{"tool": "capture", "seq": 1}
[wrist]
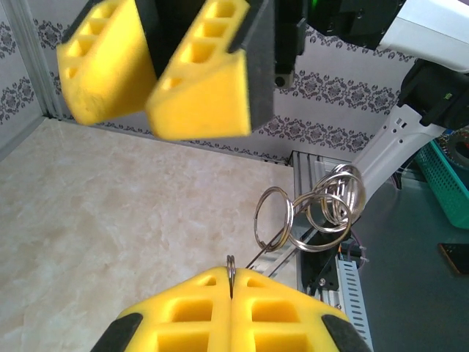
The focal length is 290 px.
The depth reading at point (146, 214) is 62.3 centimetres.
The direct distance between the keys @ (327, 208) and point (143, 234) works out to 36.3 centimetres.
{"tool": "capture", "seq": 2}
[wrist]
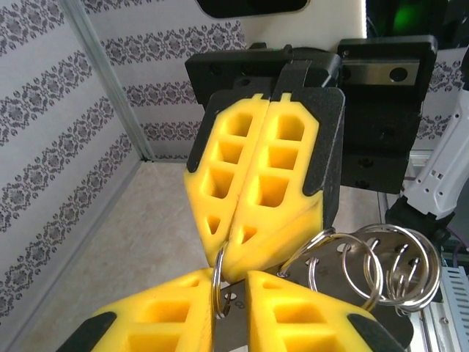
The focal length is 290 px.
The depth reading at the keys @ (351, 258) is 9.7 centimetres.
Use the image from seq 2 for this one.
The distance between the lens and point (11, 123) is 60.8 centimetres.
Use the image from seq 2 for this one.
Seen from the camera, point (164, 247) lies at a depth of 70.1 centimetres.
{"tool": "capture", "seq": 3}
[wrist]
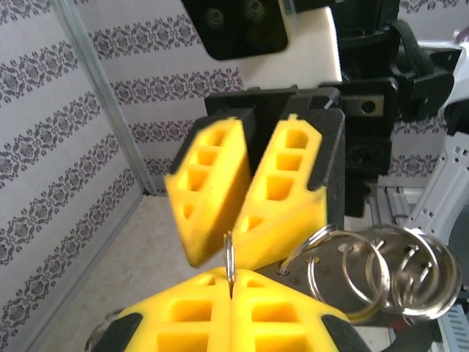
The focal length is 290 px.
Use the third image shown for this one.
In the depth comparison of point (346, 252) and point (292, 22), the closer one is point (346, 252).
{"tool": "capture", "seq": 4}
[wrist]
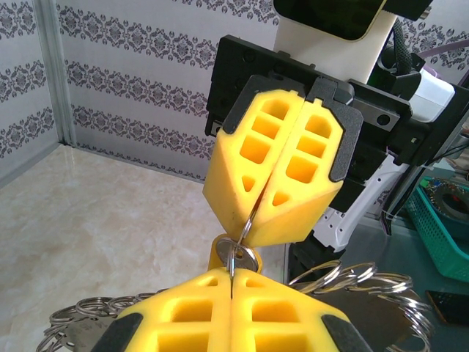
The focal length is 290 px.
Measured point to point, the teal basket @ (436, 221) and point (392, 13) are 78.6 centimetres apart.
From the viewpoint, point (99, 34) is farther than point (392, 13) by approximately 62.3 centimetres.
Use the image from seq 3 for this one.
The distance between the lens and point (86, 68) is 78.8 centimetres.
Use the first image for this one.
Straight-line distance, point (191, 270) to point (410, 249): 49.5 centimetres.
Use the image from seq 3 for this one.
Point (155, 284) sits 70.1 centimetres from the camera.
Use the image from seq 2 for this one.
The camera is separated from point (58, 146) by 71.3 centimetres.
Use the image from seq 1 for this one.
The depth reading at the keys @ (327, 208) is 49.1 centimetres.
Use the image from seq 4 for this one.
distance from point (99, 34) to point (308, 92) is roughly 78.1 centimetres
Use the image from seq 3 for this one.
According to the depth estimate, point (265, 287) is 7.8 centimetres from the camera.
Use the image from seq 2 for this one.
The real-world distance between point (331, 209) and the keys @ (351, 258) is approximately 1.8 centimetres.
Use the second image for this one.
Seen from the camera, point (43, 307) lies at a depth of 64.6 centimetres.
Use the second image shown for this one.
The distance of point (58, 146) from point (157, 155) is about 36.6 centimetres.
